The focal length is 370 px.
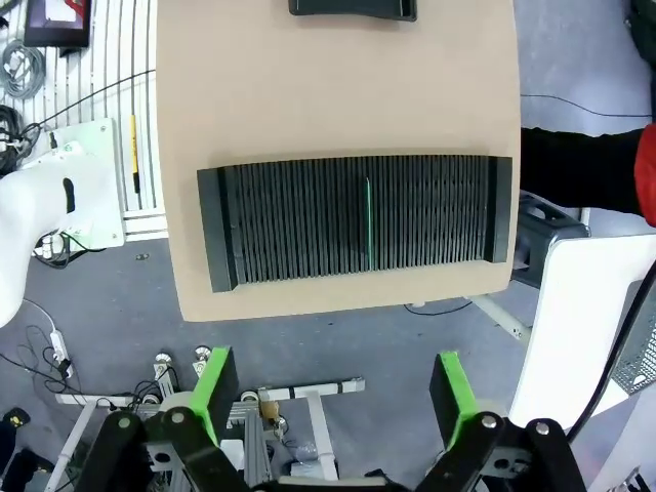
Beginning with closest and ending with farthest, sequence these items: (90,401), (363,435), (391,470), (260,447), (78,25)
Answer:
1. (78,25)
2. (260,447)
3. (90,401)
4. (363,435)
5. (391,470)

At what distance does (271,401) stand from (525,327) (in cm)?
121.4

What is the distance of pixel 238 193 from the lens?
0.507 metres

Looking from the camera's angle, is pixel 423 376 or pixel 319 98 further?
pixel 423 376

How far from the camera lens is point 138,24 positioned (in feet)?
1.722

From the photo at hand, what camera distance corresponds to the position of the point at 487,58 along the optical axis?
1.697ft

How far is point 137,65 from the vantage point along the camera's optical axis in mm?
550

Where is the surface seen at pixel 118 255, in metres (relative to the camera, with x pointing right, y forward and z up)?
(-0.878, 1.374, 0.002)

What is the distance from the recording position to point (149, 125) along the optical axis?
59.0 cm

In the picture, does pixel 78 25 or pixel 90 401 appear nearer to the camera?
pixel 78 25

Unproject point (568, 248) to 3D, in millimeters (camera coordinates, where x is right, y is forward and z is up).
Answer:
(509, 659, 16)

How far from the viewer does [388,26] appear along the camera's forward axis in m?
0.483

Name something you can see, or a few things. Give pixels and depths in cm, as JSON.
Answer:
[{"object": "rack", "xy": [309, 219], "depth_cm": 53.5}]

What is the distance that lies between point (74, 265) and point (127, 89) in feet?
3.755

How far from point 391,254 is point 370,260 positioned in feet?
0.113

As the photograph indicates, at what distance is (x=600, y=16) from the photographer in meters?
1.305

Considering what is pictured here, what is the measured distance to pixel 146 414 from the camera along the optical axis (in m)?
1.442

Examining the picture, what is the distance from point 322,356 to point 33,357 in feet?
5.076
